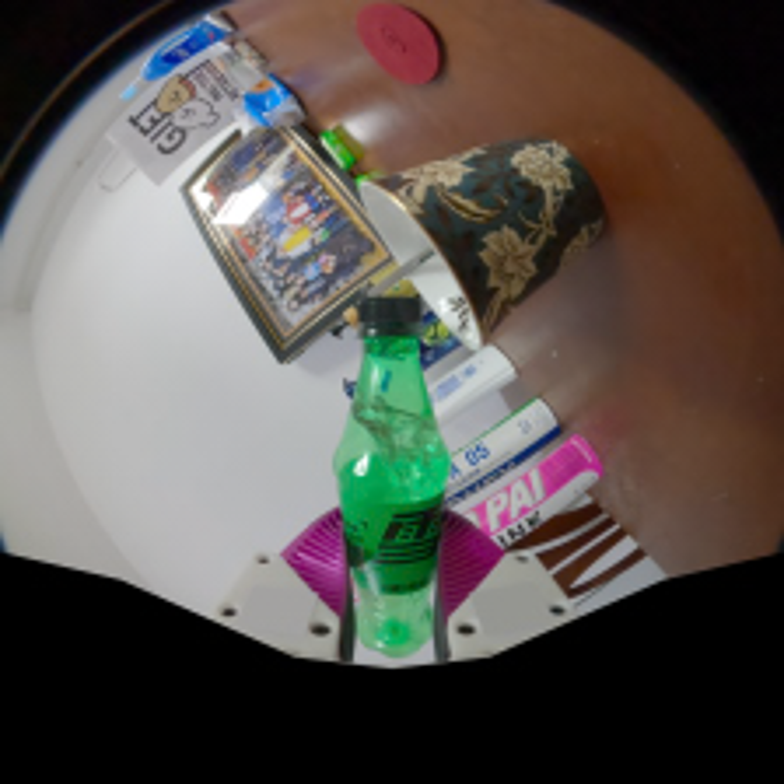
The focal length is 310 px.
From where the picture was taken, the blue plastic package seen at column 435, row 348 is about 48 cm away.
